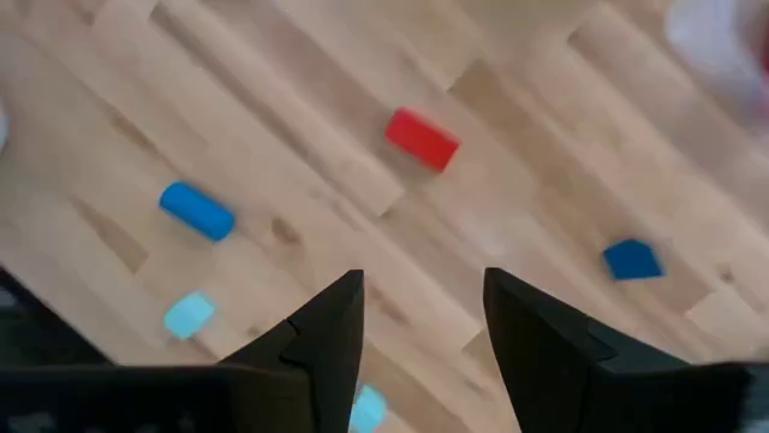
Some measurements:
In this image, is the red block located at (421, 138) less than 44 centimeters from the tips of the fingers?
Yes.
